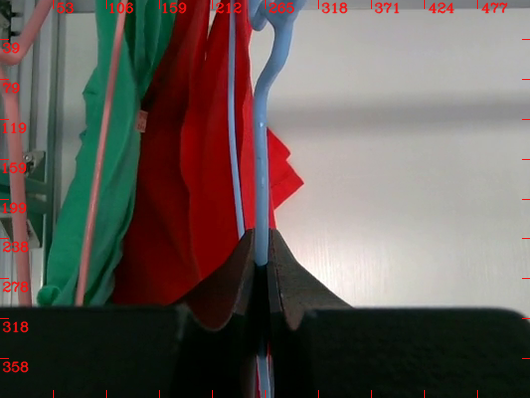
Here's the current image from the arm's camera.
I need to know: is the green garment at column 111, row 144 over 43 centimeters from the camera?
no
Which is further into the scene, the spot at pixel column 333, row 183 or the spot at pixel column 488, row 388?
the spot at pixel column 333, row 183
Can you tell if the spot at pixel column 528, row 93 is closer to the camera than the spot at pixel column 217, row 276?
no
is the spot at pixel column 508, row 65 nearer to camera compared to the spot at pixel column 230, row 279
no
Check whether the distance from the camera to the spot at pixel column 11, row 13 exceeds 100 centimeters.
no
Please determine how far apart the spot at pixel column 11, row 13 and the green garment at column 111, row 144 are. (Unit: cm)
about 46 centimeters
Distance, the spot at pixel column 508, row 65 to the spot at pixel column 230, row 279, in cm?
about 66 centimeters
